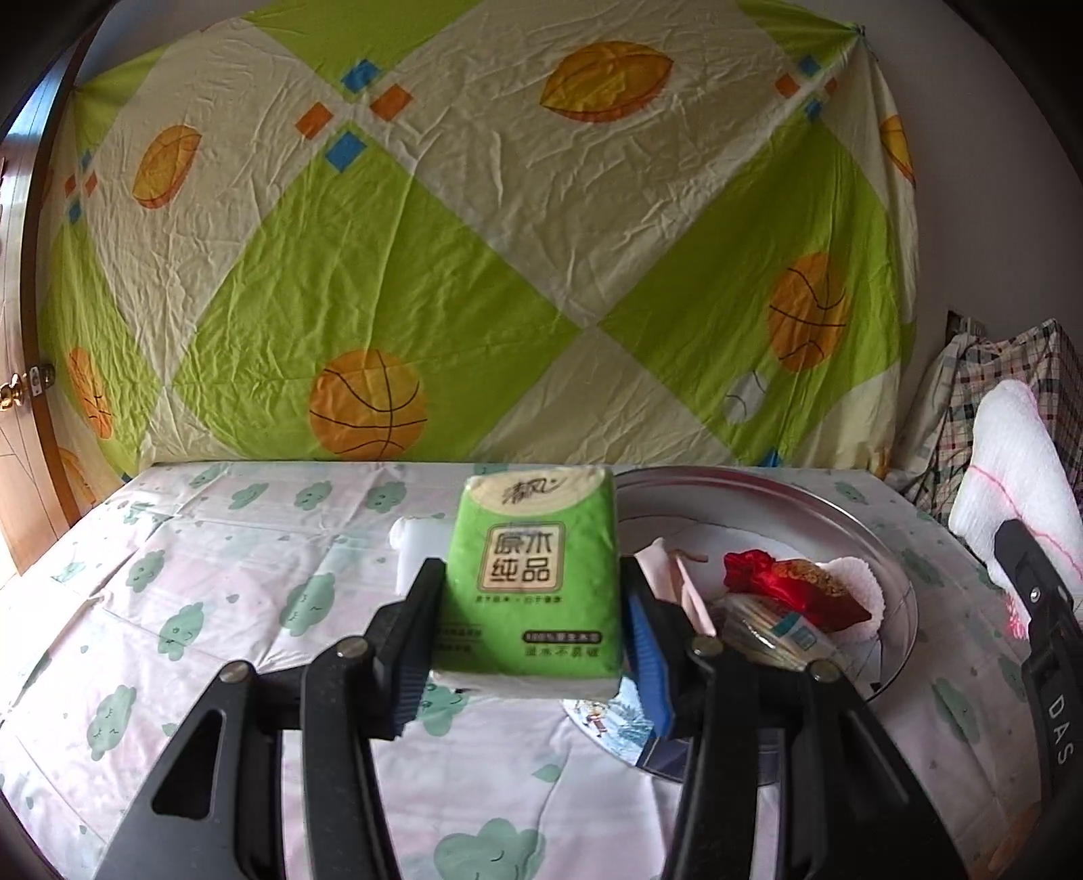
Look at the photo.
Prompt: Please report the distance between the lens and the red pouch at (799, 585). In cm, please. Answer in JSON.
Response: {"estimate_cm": 20.0}

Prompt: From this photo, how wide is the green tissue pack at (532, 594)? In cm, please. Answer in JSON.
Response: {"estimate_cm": 4.5}

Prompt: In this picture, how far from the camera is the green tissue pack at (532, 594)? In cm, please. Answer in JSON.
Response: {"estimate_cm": 10.1}

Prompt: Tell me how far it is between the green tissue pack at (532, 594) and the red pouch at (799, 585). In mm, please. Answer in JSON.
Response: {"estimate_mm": 191}

